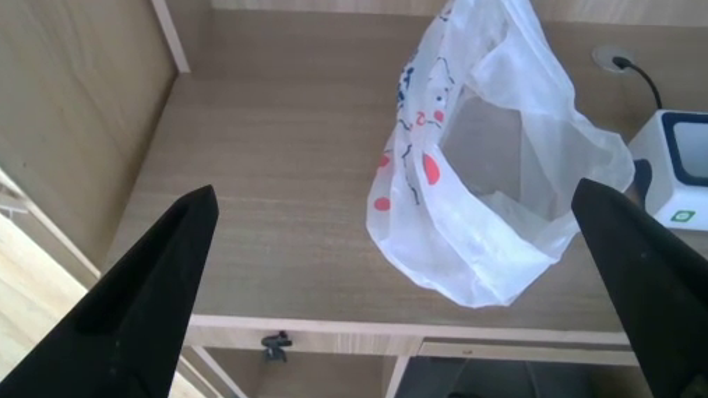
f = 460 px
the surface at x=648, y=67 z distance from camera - 63 cm
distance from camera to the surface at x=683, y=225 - 47 cm
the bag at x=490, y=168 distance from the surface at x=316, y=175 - 19 cm
